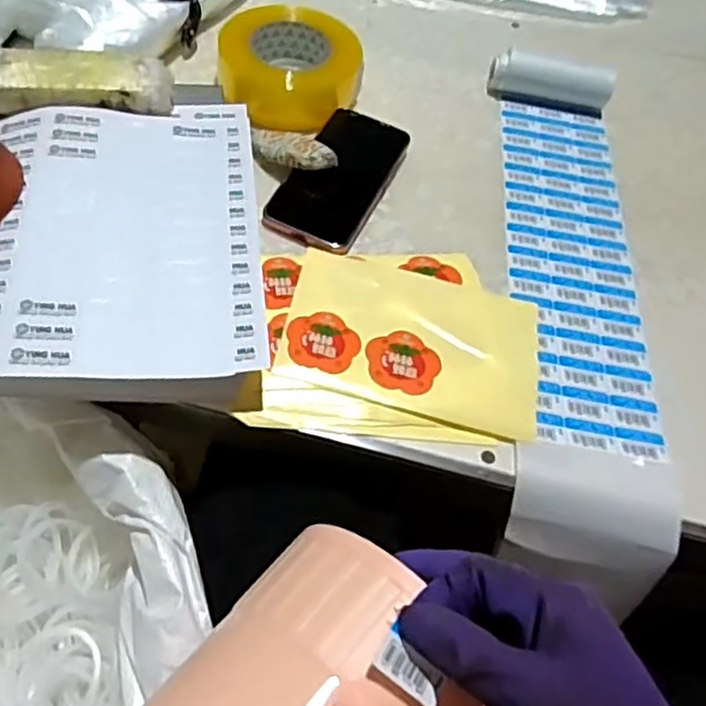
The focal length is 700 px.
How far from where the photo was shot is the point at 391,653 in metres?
0.32

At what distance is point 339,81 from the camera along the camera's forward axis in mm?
647

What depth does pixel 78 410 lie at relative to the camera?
0.49m

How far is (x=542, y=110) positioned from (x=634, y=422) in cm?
35.5

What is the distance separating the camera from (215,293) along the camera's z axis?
1.596 ft

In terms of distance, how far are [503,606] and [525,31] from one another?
27.09 inches

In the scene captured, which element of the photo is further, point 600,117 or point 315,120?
point 600,117

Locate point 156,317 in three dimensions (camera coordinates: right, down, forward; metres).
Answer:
(-0.135, -0.024, 0.468)

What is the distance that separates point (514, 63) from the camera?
70.4cm

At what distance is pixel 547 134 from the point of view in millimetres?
704

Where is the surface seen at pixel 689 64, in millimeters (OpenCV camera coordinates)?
(374, -324, 798)

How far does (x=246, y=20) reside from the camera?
0.62 metres

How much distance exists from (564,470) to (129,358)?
304mm

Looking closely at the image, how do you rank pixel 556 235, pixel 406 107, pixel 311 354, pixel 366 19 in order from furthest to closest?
pixel 366 19
pixel 406 107
pixel 556 235
pixel 311 354

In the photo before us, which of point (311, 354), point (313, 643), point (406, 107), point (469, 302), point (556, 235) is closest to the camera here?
point (313, 643)

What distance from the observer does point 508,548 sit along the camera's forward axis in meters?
0.50

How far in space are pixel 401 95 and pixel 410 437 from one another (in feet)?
1.25

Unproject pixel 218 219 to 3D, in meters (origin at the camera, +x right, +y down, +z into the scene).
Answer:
(-0.104, -0.103, 0.524)

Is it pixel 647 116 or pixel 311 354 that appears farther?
pixel 647 116

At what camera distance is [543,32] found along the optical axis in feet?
2.62

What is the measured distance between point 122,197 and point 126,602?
0.29m

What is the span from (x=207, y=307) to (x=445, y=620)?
0.26 metres

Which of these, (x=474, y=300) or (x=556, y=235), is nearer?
(x=474, y=300)
